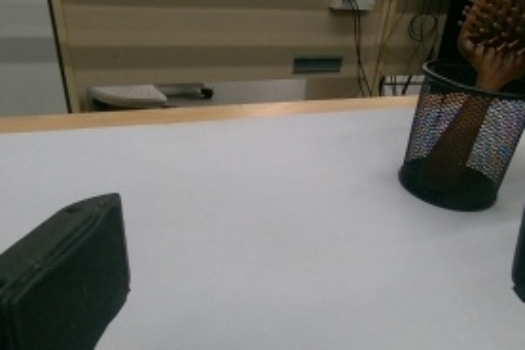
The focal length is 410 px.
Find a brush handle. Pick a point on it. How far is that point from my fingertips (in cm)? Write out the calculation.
Where the fingertips would meet: at (310, 211), depth ≈ 11.4 cm
Brush handle: at (446, 159), depth ≈ 31.5 cm
Forward = object depth − fingertip depth = 31.5 − 11.4 = 20.1 cm
Right of the fingertips ≈ 12.1 cm
Down from the fingertips ≈ -2.6 cm
Total distance = √(forward² + right² + down²) = √(20.1² + 12.1² + (-2.6)²) = 23.6 cm
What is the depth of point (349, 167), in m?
0.377
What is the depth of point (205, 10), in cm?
136.6
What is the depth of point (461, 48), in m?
0.345
